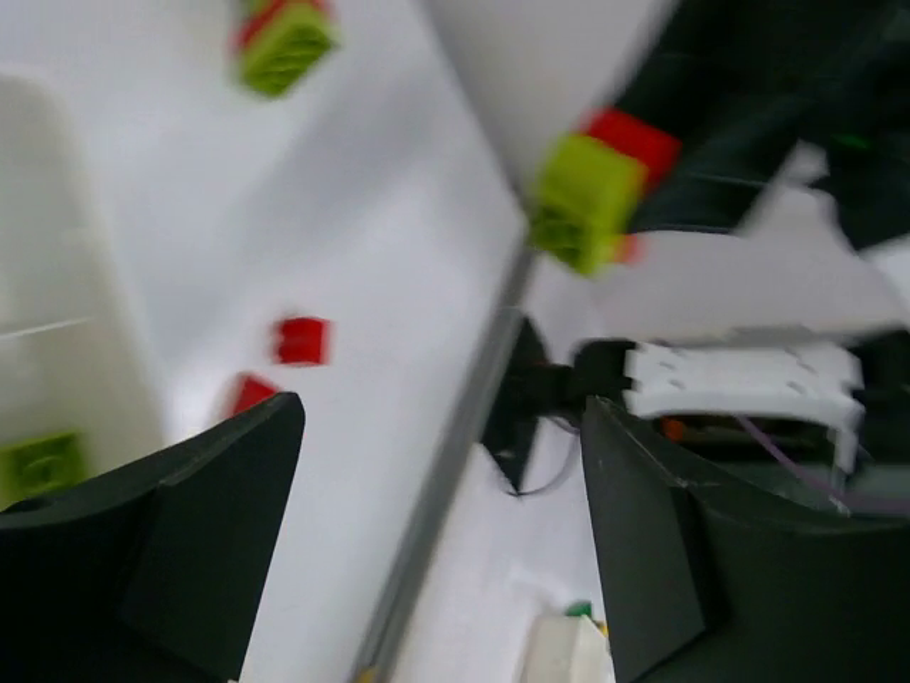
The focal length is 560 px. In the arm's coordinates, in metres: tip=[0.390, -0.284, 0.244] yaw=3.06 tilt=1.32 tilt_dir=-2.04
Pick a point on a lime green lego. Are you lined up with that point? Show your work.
Lime green lego: at (589, 185)
Spot straight below the gripper: (152, 429)
Gap right in the image ≈ 0.064 m
Gap up in the image ≈ 0.089 m
Image right, in the arm's axes = (cos(yaw), sin(yaw)) = (cos(3.06), sin(3.06)) = (-0.997, 0.082)
Image up, in the arm's axes = (-sin(yaw), cos(yaw)) = (-0.082, -0.997)
Move = gap right × image right + gap up × image up = 0.064 × (-0.997, 0.082) + 0.089 × (-0.082, -0.997) = (-0.071, -0.083) m
New position = tip + move = (0.390, -0.284) + (-0.071, -0.083) = (0.319, -0.367) m
Length of the move = √((-0.071)² + (-0.083)²) = 0.109 m
Lined up (within 0.02 m)? 0.109 ≥ 0.02, so no
